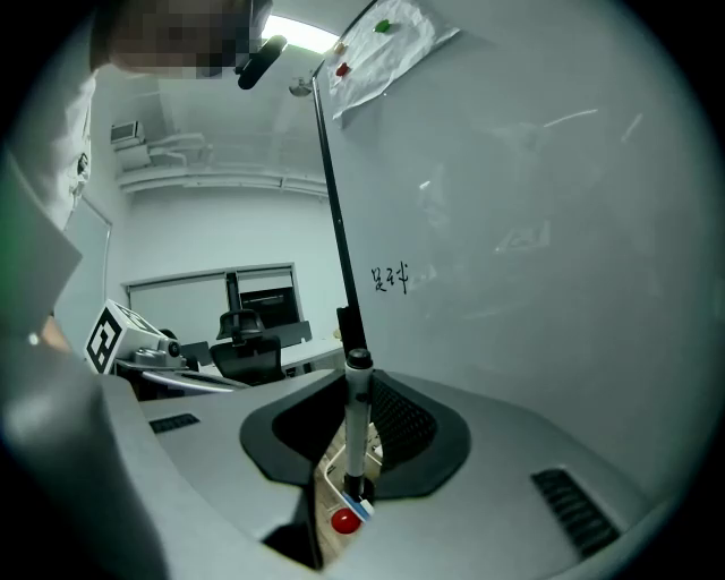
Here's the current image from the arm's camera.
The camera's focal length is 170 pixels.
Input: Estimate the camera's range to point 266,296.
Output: Roughly 6 ft
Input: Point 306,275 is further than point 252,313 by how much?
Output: Roughly 4 ft
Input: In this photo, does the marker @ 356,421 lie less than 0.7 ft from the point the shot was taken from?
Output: Yes
